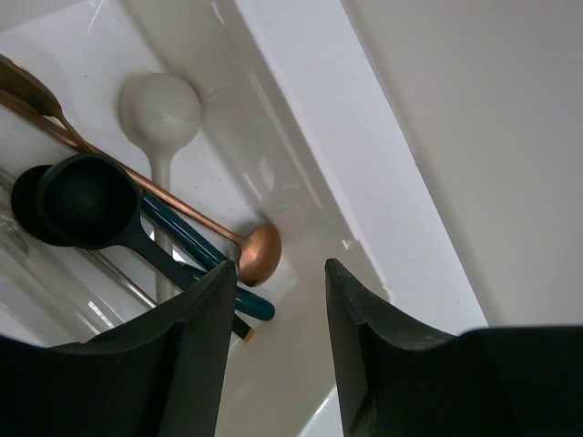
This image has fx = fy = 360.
> Is the white spoon seen at <158, 104> less than 5 cm from the gripper's fingertips? Reply YES or NO.
NO
> How far is the copper-brown spoon seen at <25, 95> in front of your fingers, counting only the direction they point in centimeters?
7.4 cm
> How far left/right must the TCP travel to sit in line with the copper-brown spoon seen at <25, 95> in centimeters?
12.2 cm left
